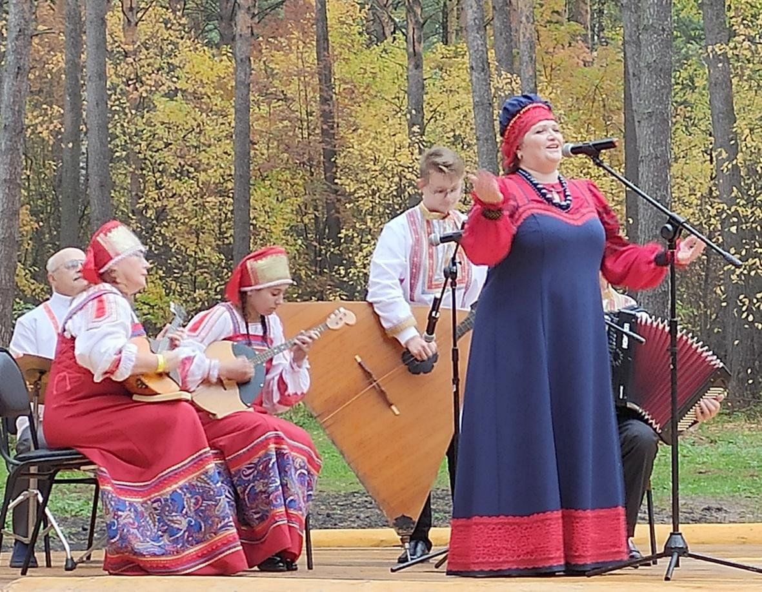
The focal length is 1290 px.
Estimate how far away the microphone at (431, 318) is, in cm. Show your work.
Opposite edges: (438, 294), (428, 342)
True size across the line of sight ≈ 18.3 cm
Size in pixels = sqrt((438 - 428)^2 + (342 - 294)^2) = 49 px
Distance from the camera = focal length * true size / size in pixels = 1290 * 18.3 / 49 = 481.8 cm
